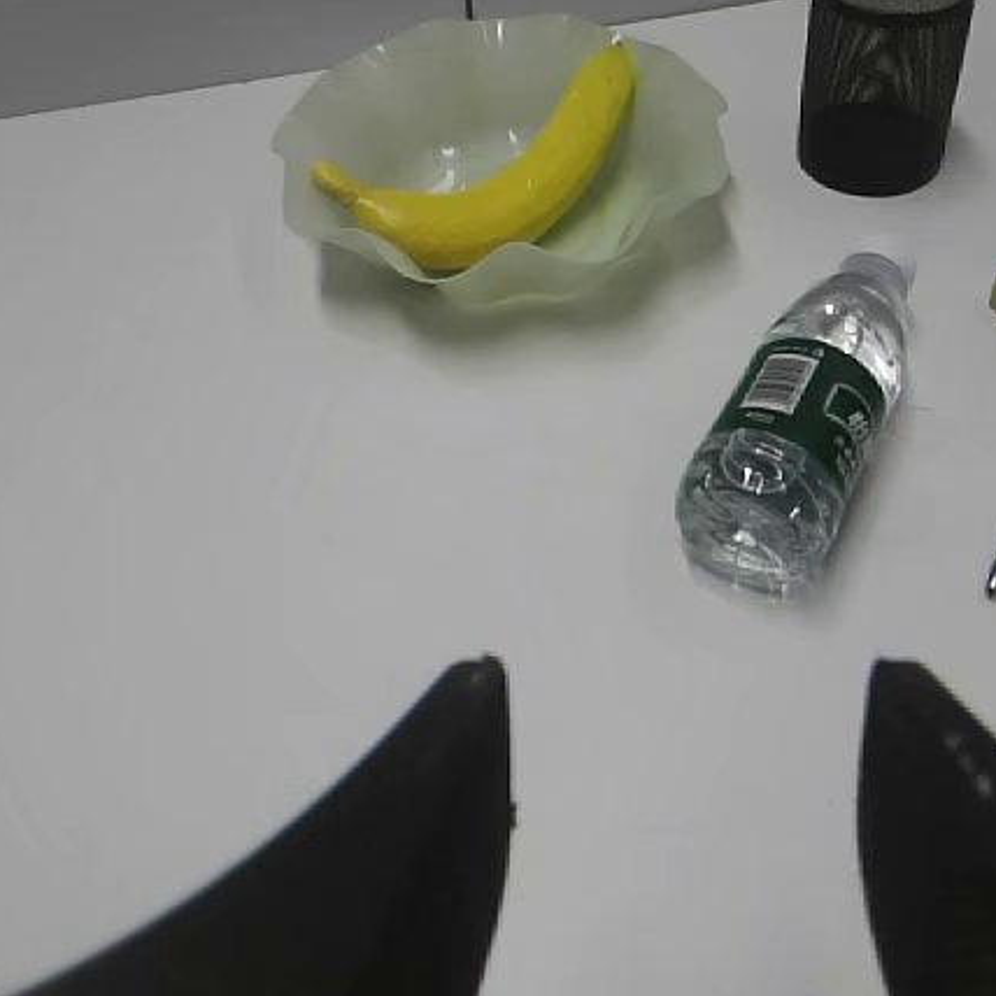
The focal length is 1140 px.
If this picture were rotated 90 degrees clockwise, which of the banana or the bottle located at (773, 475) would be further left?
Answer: the bottle
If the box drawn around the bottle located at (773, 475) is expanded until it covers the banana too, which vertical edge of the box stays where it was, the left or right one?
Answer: right
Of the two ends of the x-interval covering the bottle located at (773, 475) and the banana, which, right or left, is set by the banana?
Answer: left
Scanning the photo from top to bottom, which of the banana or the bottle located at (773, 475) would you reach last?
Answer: the bottle
